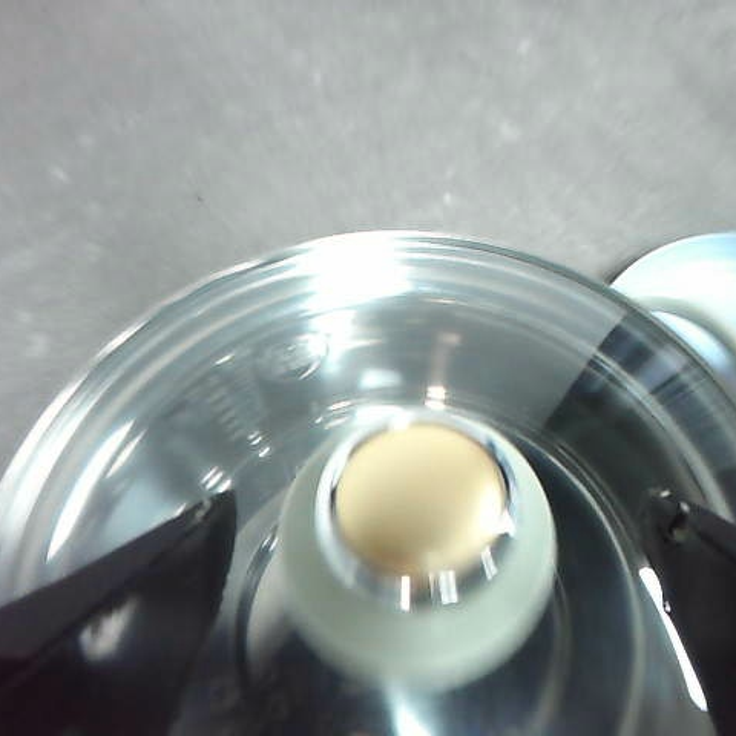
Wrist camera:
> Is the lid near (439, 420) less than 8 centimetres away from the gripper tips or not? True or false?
True.
